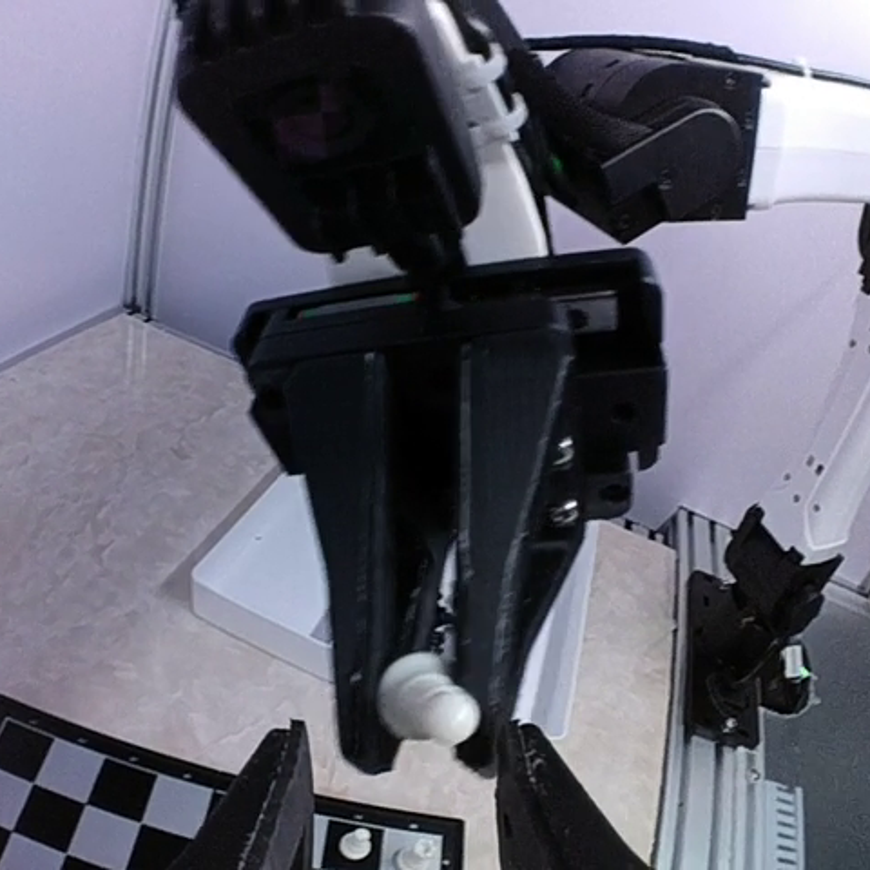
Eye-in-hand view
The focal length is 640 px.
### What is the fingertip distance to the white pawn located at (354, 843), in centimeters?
about 25.7 centimetres

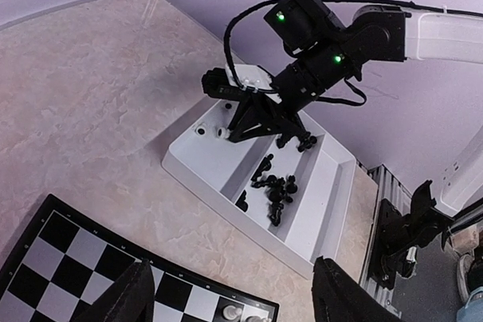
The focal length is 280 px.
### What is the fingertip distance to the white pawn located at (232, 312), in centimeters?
about 20.9 centimetres

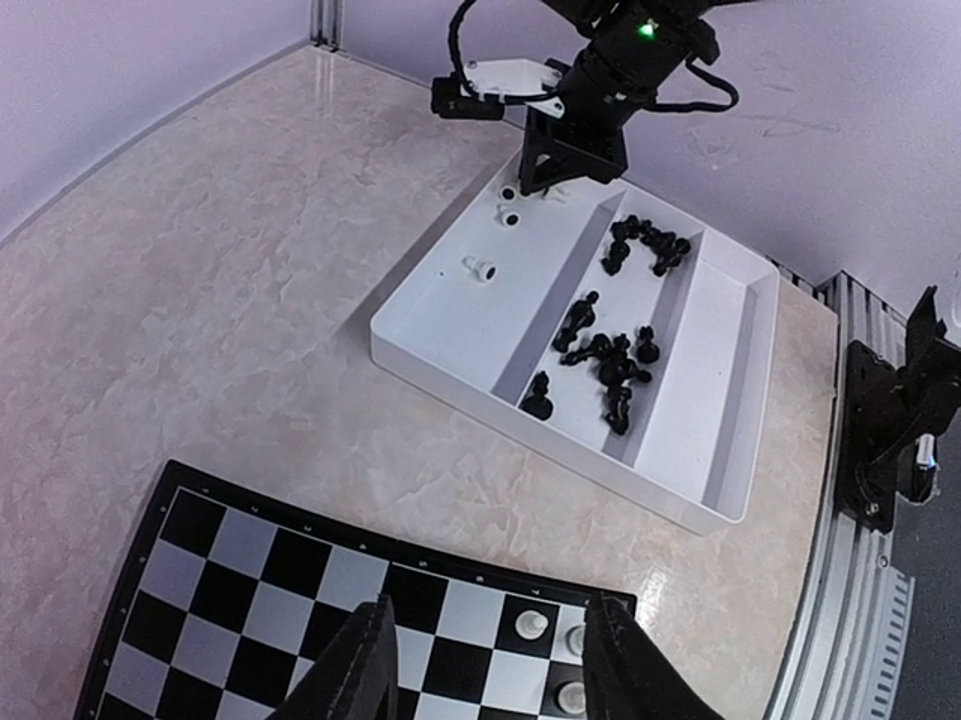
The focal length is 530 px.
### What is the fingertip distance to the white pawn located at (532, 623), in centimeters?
about 18.8 centimetres

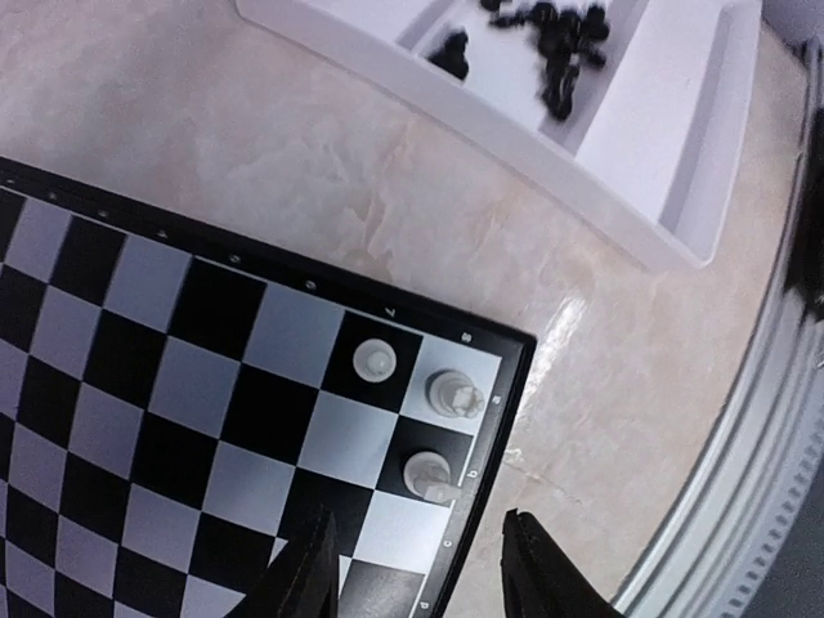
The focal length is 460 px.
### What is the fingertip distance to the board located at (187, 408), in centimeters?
about 10.9 centimetres

